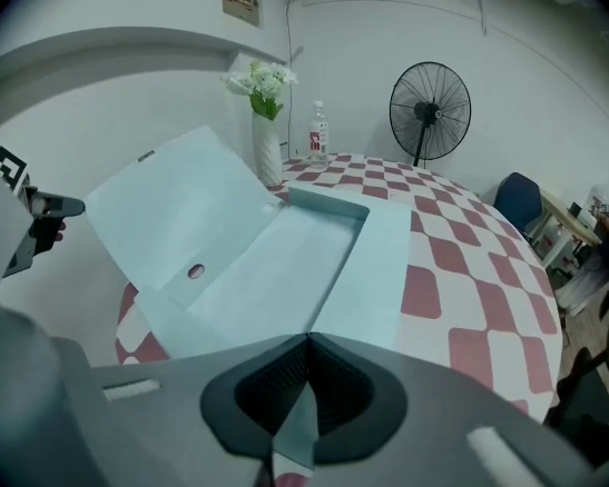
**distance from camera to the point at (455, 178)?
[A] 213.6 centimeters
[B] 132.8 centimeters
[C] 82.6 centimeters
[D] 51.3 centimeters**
[B] 132.8 centimeters

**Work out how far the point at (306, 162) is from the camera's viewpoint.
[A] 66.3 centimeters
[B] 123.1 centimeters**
[A] 66.3 centimeters

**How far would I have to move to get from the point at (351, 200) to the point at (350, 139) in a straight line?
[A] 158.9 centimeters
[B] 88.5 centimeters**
[A] 158.9 centimeters

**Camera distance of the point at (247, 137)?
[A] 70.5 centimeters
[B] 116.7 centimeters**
[B] 116.7 centimeters

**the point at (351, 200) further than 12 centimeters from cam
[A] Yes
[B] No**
[A] Yes

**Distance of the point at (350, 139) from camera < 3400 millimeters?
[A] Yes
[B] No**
[A] Yes

